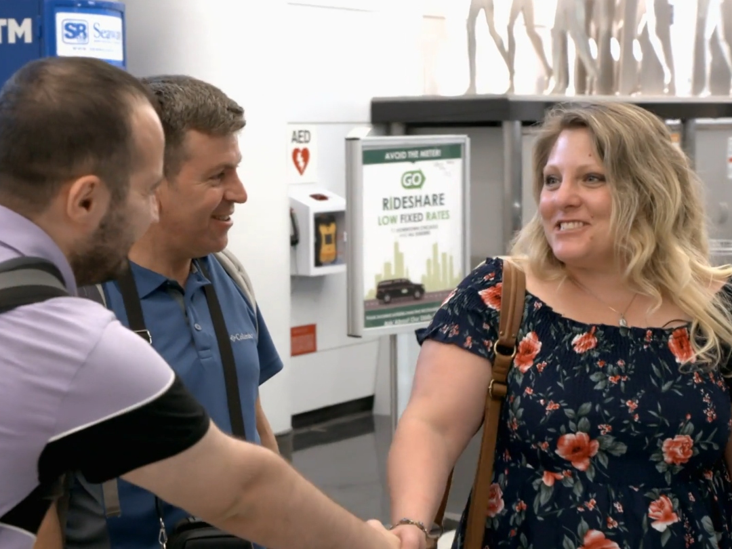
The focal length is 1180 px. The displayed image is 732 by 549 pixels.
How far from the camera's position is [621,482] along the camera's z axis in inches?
91.7

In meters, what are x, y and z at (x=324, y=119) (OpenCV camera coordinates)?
(-0.25, -0.95, 7.25)

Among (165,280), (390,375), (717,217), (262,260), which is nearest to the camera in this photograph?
(165,280)

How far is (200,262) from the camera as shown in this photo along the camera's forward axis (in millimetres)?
2357

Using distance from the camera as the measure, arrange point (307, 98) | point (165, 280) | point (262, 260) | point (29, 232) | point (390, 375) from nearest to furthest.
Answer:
point (29, 232) < point (165, 280) < point (390, 375) < point (262, 260) < point (307, 98)

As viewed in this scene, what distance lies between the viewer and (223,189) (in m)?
2.25

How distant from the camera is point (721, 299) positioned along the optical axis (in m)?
2.53

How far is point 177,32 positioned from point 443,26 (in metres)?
2.92

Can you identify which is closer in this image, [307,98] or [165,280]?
[165,280]

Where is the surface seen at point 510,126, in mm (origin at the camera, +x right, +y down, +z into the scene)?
(787, -810, 6494)

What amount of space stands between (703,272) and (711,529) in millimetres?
559

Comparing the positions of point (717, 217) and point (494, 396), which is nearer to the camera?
point (494, 396)

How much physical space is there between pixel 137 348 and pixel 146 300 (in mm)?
844

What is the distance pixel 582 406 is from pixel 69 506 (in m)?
1.00

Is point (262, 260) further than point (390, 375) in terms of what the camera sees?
Yes

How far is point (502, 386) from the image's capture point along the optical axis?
2359mm

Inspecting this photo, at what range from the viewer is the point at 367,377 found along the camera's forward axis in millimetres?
7736

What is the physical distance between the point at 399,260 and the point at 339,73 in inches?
102

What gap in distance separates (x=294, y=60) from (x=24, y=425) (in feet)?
19.4

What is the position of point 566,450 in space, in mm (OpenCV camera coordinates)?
(391, 344, 2324)

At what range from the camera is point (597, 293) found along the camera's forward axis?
2.54 m

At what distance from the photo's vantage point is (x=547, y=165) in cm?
260

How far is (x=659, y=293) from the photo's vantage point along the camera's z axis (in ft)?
8.24
